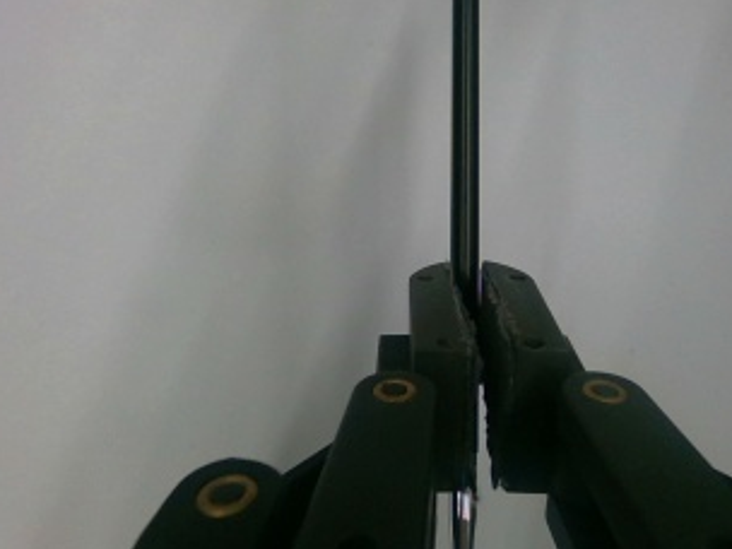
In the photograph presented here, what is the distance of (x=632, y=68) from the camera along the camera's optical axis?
0.166 metres

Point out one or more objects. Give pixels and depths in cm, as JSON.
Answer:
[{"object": "rod", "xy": [465, 131], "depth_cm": 9.6}]

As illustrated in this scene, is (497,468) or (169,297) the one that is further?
(169,297)

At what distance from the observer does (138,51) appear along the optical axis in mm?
196

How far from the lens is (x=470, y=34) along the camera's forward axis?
9.5 cm

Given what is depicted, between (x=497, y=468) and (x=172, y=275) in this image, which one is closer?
(x=497, y=468)

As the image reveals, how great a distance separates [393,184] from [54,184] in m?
0.118

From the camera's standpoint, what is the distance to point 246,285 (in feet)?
0.568

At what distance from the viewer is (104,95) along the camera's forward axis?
7.66 inches

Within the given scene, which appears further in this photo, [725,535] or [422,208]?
[422,208]

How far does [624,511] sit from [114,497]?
6.36 inches

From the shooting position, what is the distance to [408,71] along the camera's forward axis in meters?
0.178

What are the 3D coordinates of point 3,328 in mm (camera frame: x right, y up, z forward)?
(-119, -18, 184)

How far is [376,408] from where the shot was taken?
0.226ft

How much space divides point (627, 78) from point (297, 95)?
0.112 metres

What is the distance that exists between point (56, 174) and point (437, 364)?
0.561 feet

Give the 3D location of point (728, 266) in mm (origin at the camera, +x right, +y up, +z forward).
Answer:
(112, 3, 150)

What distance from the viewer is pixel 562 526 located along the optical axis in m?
0.069
